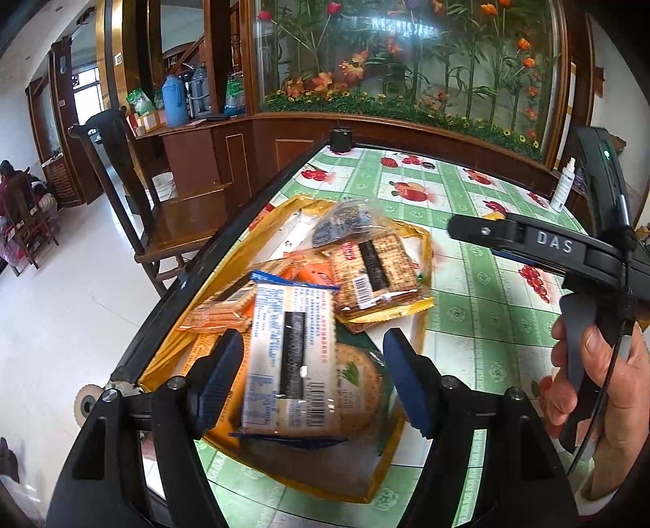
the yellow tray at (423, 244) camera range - 28.0cm.
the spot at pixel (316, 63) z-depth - 98.6cm.
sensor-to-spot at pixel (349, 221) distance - 23.2cm.
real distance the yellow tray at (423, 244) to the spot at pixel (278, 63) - 135.8cm.
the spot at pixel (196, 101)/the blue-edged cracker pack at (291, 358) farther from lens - The spot at pixel (196, 101).
